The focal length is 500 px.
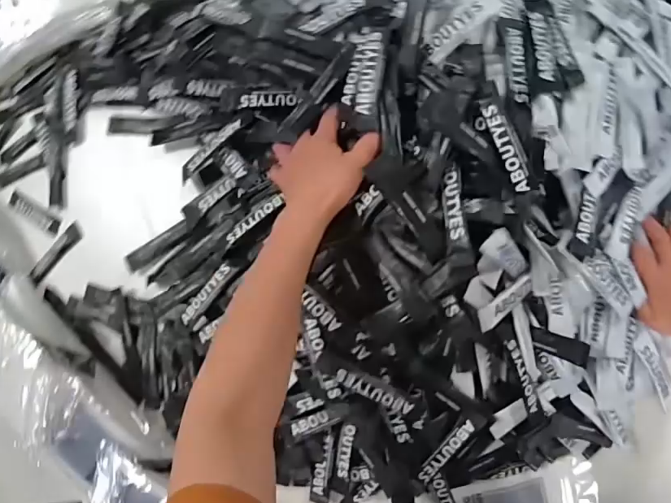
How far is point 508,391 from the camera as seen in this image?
494 mm

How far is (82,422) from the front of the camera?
20.88 inches

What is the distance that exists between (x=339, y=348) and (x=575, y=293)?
9.76 inches

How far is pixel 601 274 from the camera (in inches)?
18.19

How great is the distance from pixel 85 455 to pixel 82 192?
343 millimetres

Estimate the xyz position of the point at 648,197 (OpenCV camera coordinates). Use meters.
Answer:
(0.346, -0.064, 0.478)

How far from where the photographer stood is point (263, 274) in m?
0.40

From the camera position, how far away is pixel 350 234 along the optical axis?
493 mm

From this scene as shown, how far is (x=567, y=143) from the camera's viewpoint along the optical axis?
440mm

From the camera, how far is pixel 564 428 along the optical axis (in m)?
0.48

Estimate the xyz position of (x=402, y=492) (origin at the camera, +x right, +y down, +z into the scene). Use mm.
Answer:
(64, 255, 483)

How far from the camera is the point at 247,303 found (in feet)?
1.26

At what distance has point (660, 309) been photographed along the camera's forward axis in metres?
0.47

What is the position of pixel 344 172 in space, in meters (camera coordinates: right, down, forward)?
(0.007, -0.072, 0.453)
